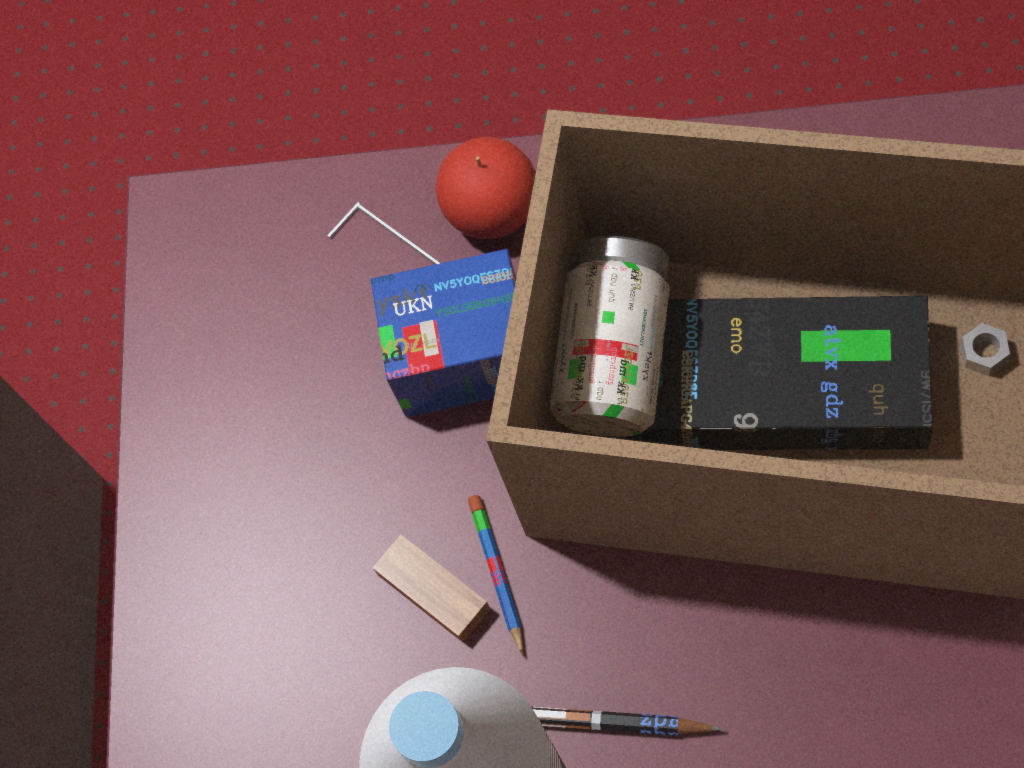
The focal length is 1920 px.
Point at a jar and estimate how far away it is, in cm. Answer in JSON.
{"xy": [611, 337], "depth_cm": 109.7}
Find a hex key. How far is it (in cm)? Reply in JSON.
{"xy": [385, 226], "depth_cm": 125.7}
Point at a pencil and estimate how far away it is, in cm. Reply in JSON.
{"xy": [619, 721], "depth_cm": 110.9}
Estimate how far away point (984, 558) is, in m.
1.056
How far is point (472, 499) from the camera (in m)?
1.174
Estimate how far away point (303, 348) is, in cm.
123.5
